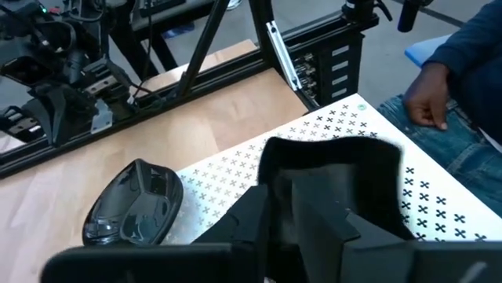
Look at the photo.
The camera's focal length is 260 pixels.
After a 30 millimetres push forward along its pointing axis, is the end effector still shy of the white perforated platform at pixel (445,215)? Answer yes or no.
Yes
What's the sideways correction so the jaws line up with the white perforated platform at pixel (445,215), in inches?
Right: 5.1 inches
